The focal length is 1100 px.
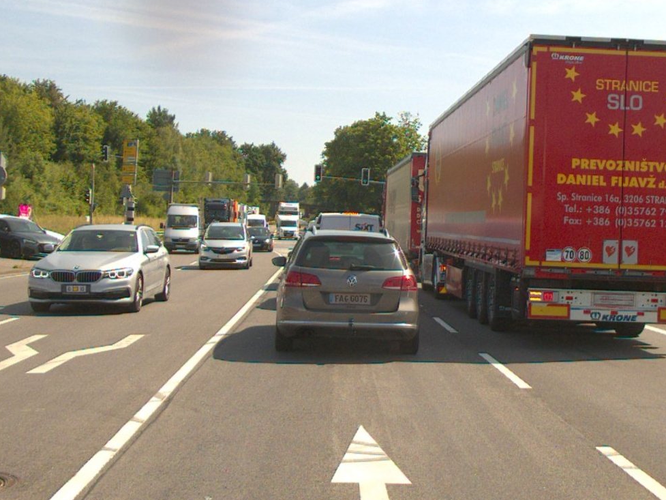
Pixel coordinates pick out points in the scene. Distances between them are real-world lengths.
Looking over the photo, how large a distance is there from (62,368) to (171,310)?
25.8ft

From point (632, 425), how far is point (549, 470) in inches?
74.4

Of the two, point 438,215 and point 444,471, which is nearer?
point 444,471

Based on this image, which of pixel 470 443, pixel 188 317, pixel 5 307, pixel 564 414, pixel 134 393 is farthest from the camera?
pixel 5 307

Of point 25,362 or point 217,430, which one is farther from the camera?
point 25,362

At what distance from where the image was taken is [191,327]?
53.2 feet

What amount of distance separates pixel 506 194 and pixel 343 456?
9296 mm

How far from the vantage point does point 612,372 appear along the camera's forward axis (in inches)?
475

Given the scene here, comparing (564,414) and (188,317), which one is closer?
(564,414)

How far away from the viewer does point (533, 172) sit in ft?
47.2

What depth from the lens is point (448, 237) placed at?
76.9ft

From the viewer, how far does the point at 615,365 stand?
1280 centimetres

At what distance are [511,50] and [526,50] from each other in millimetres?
1962

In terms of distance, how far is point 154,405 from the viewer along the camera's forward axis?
9.24m

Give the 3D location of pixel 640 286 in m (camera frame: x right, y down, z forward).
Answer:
(4.44, 0.50, 15.73)

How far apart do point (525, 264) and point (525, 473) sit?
7.69m

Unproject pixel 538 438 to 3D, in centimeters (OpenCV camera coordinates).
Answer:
(152, 133, 812)

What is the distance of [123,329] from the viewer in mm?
16144

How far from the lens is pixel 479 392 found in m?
10.3

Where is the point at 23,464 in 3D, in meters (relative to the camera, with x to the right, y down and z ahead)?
(-1.92, 1.27, 6.95)

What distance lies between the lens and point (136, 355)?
42.5 ft

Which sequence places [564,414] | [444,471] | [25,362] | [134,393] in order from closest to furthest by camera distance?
1. [444,471]
2. [564,414]
3. [134,393]
4. [25,362]

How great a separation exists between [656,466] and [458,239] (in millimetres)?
14646
